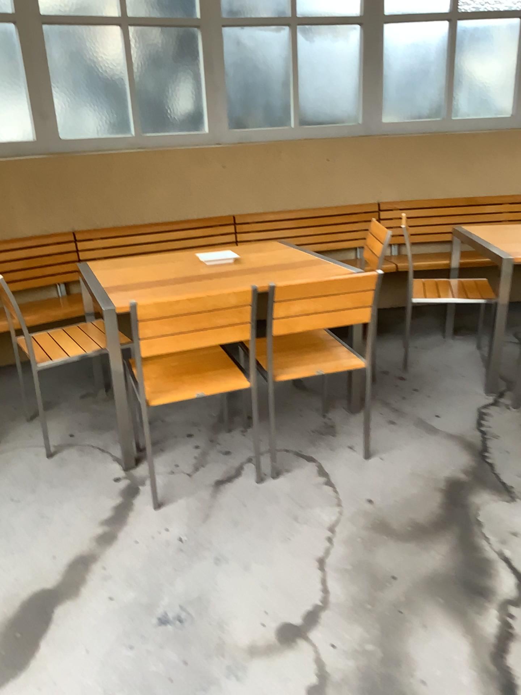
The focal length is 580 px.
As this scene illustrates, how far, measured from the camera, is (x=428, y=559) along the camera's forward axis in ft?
6.31

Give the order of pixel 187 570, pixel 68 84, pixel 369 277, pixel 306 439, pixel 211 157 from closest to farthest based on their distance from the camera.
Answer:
1. pixel 187 570
2. pixel 369 277
3. pixel 306 439
4. pixel 68 84
5. pixel 211 157

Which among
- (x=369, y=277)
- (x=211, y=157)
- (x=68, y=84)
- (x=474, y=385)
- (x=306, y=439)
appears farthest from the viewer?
(x=211, y=157)

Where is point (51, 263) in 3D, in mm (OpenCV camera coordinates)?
(-1294, -476, 3588)

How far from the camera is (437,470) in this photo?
2.42 m

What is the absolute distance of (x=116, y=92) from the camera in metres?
3.69

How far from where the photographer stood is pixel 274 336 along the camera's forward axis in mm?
2516

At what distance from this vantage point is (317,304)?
2.18 m

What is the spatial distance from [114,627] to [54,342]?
149 centimetres

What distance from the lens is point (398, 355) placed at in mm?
3557

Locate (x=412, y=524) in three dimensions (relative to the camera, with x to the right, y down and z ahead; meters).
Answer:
(0.56, 0.67, 2.10)

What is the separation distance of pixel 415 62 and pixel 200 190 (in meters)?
1.79

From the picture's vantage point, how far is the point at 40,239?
11.6 feet

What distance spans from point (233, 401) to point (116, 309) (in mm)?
1099

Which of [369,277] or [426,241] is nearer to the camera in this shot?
[369,277]

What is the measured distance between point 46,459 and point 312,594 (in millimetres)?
1431

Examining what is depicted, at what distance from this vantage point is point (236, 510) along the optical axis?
2221 mm

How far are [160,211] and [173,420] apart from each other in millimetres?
1599

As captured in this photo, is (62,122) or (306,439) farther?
(62,122)

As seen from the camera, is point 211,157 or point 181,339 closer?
point 181,339

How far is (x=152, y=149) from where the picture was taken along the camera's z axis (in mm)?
3787

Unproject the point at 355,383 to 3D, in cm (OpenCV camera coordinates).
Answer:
(52, 23, 313)

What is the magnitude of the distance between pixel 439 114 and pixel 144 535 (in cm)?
362
